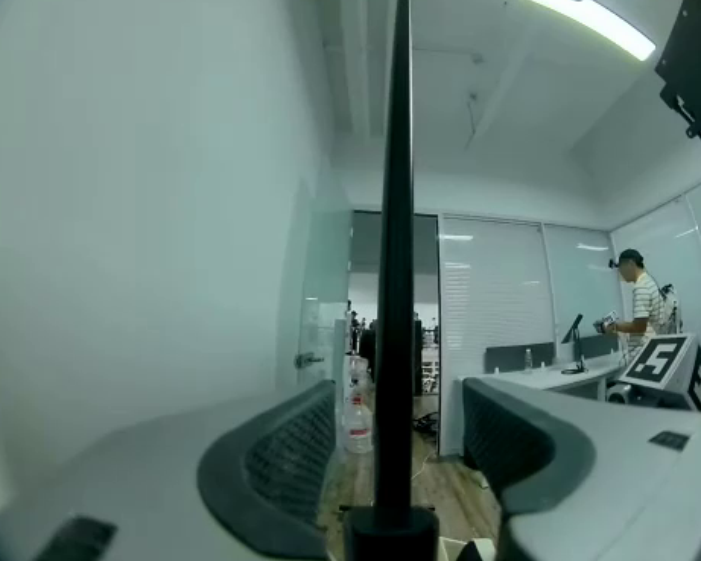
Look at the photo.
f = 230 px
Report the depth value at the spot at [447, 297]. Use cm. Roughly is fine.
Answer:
Maybe 191 centimetres.
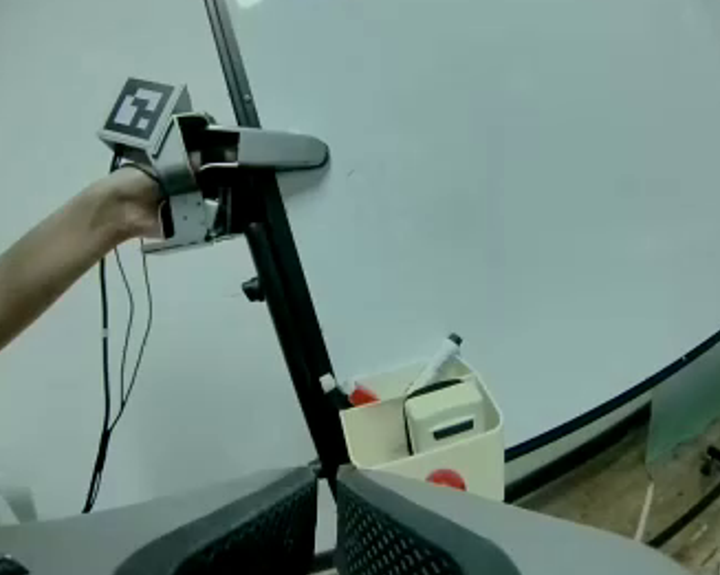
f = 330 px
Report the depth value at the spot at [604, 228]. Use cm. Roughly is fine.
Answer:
Maybe 33 centimetres.
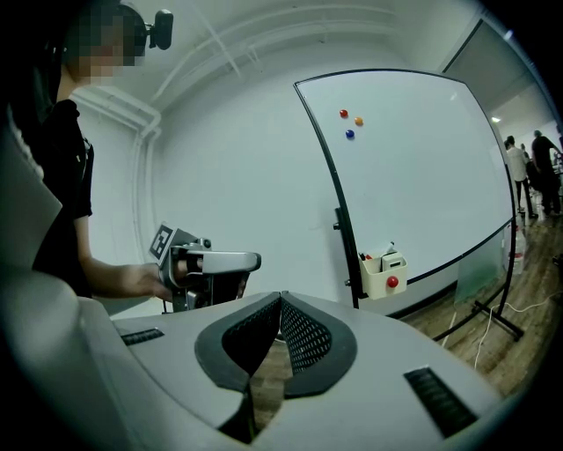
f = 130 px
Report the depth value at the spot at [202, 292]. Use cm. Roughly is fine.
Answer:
Maybe 17 centimetres.
